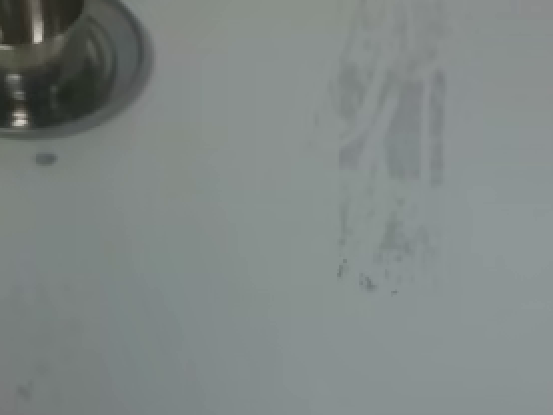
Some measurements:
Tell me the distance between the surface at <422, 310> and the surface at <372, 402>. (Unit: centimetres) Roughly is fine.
4
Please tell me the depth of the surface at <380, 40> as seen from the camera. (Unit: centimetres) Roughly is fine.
54
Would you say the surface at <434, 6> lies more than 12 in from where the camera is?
yes
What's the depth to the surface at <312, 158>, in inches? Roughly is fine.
20
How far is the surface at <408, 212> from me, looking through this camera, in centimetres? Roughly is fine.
48
